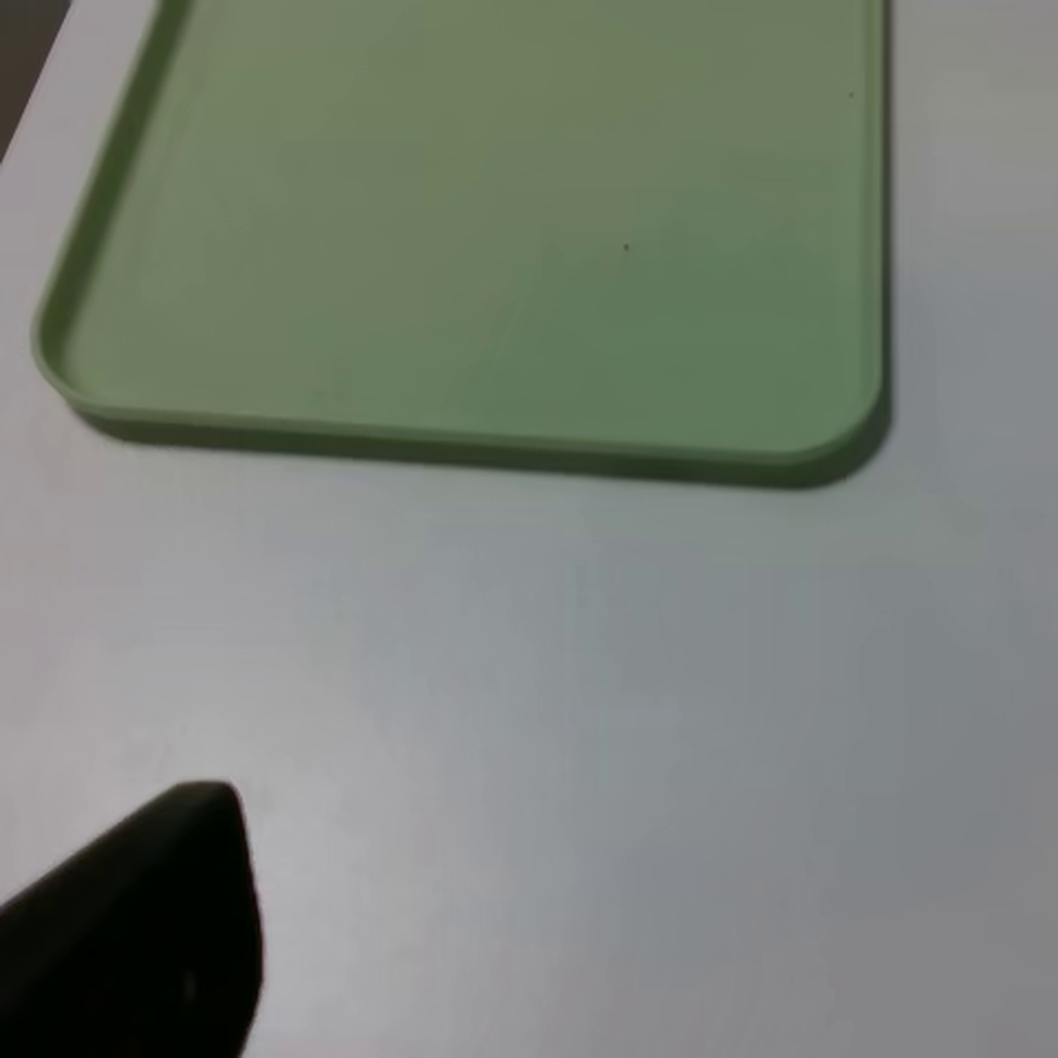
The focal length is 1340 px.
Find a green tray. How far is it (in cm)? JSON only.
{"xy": [488, 219], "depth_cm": 45.9}
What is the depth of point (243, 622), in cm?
38.7
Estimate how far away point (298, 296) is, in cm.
44.1
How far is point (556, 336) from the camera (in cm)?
43.6
